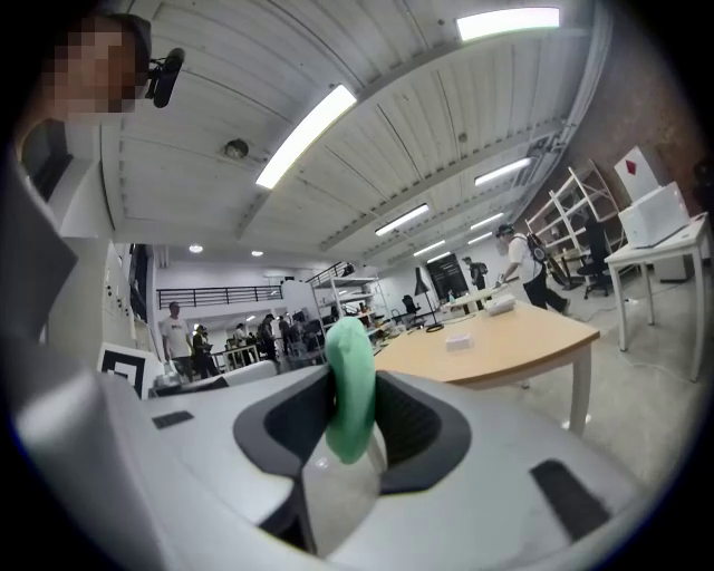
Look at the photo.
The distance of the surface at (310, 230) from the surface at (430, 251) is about 12.8 ft.
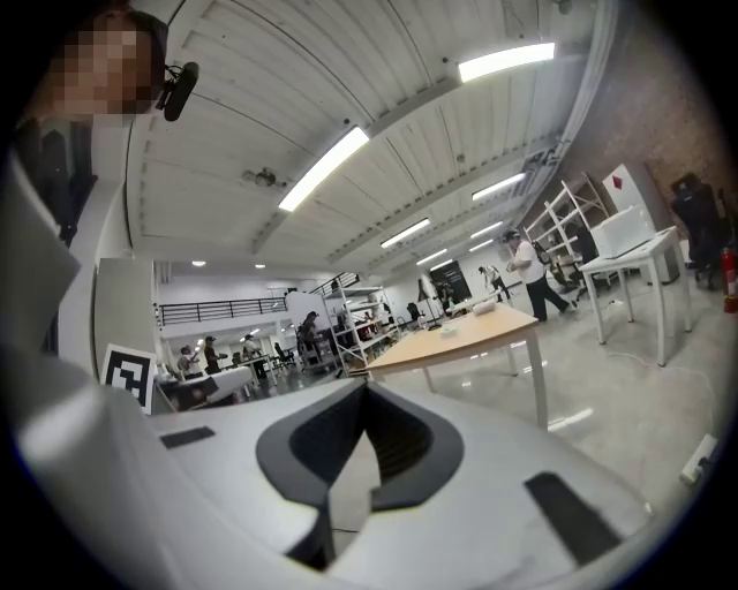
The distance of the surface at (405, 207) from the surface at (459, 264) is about 10.1 ft.
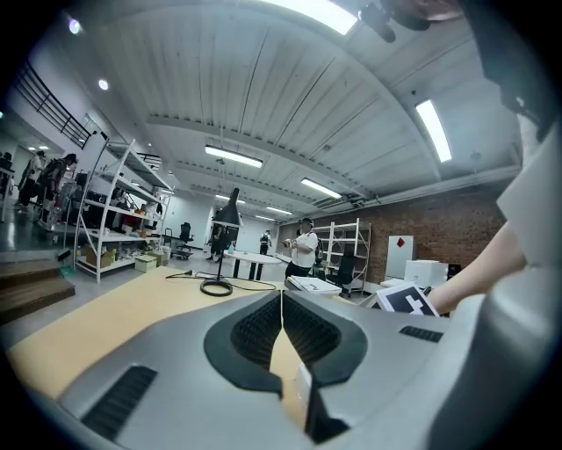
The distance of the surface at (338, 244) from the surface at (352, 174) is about 8.2 ft.
